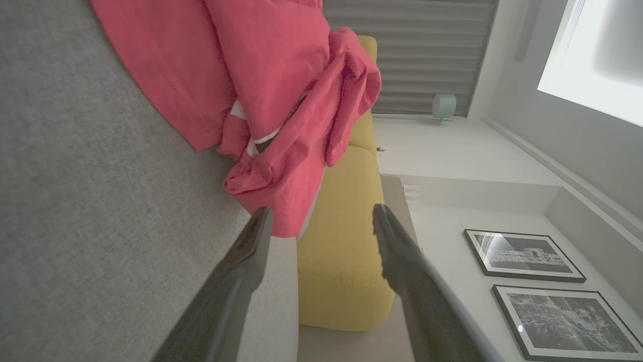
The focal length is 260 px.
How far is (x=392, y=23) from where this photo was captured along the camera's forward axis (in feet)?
10.713

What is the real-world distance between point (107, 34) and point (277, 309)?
14.89 inches

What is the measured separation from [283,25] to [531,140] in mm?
3435

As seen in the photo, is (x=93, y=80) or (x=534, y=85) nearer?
(x=93, y=80)

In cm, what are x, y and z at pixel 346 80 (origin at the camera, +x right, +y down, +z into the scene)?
(1.8, -7.2, 18.5)

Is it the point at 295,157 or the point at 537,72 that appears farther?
the point at 537,72

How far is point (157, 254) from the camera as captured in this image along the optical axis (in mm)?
145

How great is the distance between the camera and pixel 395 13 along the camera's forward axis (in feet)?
10.546

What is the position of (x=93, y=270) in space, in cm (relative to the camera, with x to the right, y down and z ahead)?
(-10.3, 4.0, 11.0)

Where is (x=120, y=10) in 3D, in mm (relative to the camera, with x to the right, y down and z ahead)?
(-85, -73, 106)

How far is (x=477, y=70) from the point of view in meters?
3.401

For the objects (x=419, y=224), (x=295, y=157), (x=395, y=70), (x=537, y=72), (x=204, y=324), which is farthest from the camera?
(x=395, y=70)

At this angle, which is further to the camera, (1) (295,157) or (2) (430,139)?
(2) (430,139)

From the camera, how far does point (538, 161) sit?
2.384 metres

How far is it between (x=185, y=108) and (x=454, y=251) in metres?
1.916

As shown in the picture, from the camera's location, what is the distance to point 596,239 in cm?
160.5

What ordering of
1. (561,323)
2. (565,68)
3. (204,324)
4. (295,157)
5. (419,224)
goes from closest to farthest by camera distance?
(204,324), (295,157), (561,323), (419,224), (565,68)

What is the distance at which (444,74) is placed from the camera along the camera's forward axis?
11.373ft

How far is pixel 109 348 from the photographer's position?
12.0cm

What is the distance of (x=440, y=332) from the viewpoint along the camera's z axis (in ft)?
0.187

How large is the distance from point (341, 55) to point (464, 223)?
2.172 metres

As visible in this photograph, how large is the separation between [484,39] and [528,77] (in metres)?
0.783

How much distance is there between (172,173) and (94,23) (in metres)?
0.079
